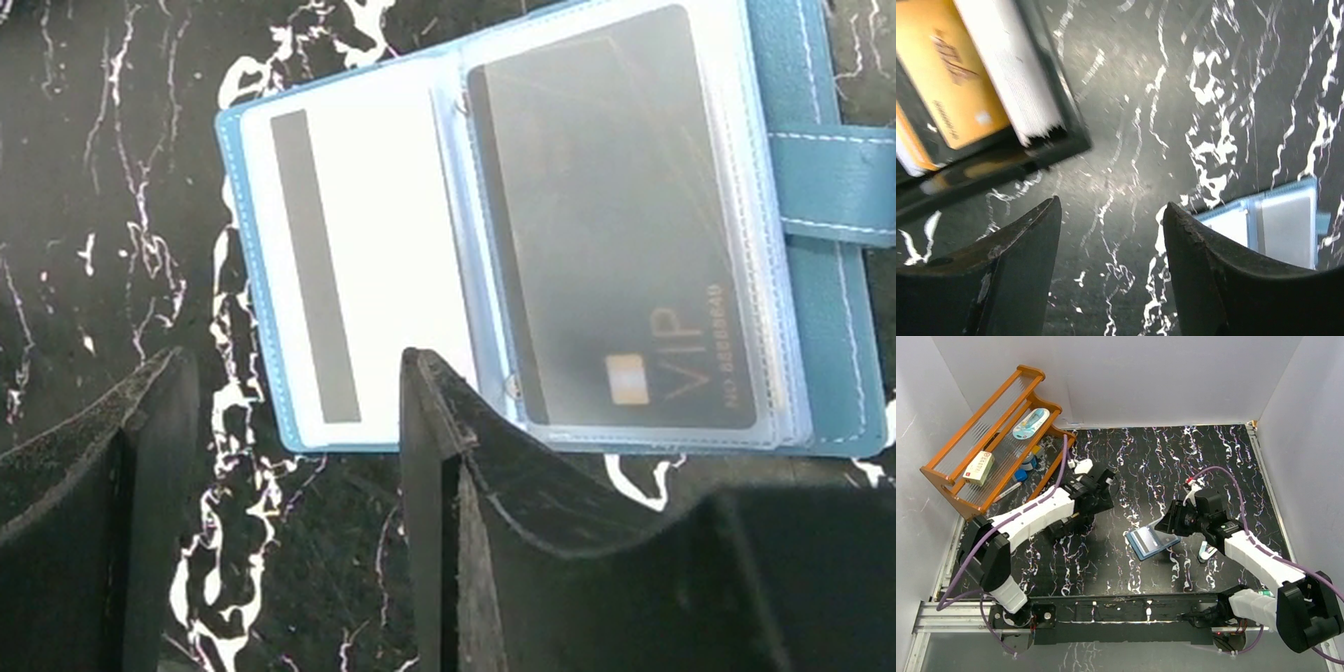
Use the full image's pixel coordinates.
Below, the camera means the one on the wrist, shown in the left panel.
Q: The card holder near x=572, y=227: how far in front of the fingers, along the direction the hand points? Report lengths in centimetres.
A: Approx. 5 cm
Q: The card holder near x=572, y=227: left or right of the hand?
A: Right
